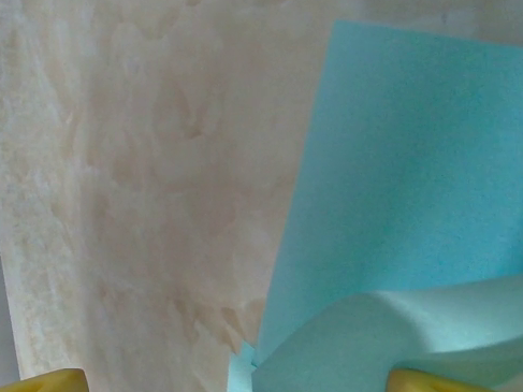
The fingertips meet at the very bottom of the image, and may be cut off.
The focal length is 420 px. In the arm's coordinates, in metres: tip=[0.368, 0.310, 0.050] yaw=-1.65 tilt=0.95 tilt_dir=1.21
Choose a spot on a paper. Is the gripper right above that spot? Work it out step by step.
Paper: at (439, 175)
Going straight down, the gripper lands at: (348, 341)
Offset right in the image ~ 0.021 m
Offset up in the image ~ 0.047 m
Image right, in the arm's axes = (cos(yaw), sin(yaw)) = (cos(-1.65), sin(-1.65)) = (-0.079, -0.997)
Image up, in the arm's axes = (-sin(yaw), cos(yaw)) = (0.997, -0.079)
Move = offset right * image right + offset up * image up = 0.021 * (-0.079, -0.997) + 0.047 * (0.997, -0.079) = (0.045, -0.025) m
New position = tip + move = (0.368, 0.310) + (0.045, -0.025) = (0.413, 0.285) m
Length of the move = sqrt(0.045**2 + (-0.025)**2) = 0.051 m
Lined up (within 0.02 m)? 0.051 >= 0.02, so no
